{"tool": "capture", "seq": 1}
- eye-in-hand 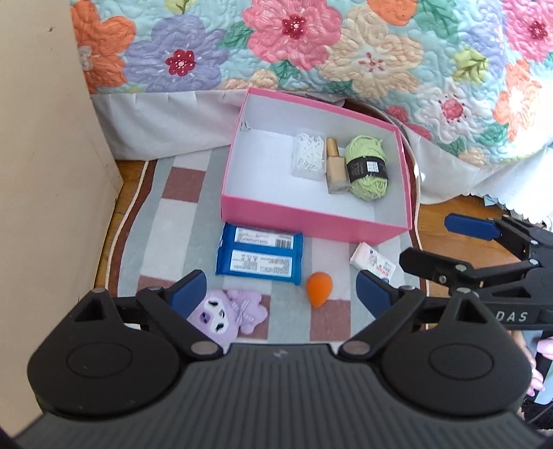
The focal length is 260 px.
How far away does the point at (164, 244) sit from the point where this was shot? 36.9 centimetres.
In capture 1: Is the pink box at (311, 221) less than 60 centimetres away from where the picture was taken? Yes.
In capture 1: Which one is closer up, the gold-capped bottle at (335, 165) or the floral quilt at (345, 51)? The floral quilt.
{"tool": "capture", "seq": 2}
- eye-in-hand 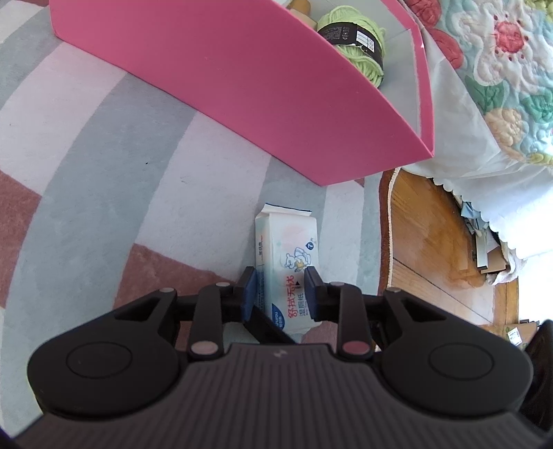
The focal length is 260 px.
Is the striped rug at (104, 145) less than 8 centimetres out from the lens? No.
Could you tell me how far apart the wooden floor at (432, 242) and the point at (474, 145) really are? 18.3 centimetres.
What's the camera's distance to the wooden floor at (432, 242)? 38.4 centimetres.
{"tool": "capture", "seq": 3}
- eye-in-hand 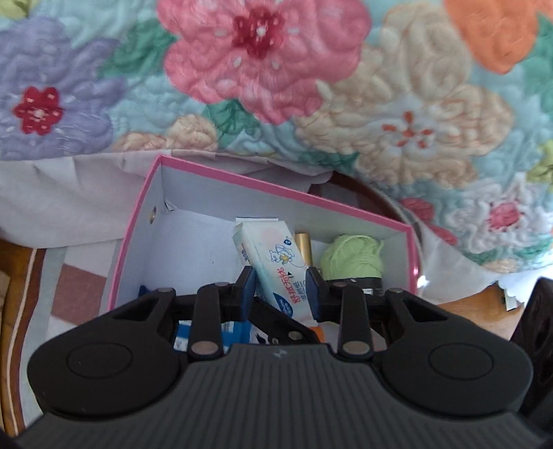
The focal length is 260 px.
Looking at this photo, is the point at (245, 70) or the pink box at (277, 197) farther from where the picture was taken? The pink box at (277, 197).
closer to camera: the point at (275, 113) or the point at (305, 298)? The point at (305, 298).
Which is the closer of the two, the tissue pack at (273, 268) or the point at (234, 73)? The tissue pack at (273, 268).
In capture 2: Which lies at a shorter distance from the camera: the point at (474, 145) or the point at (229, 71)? The point at (229, 71).
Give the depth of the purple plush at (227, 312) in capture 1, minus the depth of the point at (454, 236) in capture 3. 5.6 centimetres.
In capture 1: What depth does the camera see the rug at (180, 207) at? 40.5 centimetres.
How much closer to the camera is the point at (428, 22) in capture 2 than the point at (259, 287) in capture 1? 17.4 centimetres.
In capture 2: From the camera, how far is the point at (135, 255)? 12.5 centimetres.
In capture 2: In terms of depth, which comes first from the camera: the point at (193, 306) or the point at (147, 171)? The point at (193, 306).
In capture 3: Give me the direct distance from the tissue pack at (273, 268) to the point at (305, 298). 2.8 centimetres.
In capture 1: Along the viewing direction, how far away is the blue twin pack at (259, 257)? 37.5 centimetres.
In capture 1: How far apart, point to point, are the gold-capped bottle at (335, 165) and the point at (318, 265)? 18.0 centimetres.
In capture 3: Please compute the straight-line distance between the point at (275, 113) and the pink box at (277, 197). 8.0 centimetres.
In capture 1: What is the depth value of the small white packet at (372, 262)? 40.8 centimetres.
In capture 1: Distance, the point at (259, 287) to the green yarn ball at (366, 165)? 26.6 centimetres.
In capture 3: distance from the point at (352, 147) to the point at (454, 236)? 17.5 centimetres.
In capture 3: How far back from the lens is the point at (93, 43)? 11.6 centimetres.
